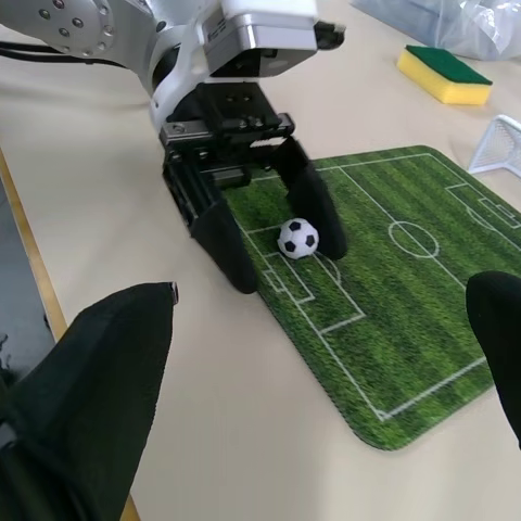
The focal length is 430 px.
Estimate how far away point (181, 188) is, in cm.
22.2
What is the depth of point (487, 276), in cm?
9.3
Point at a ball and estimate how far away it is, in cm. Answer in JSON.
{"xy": [299, 239], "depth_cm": 23.4}
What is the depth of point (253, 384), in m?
0.183
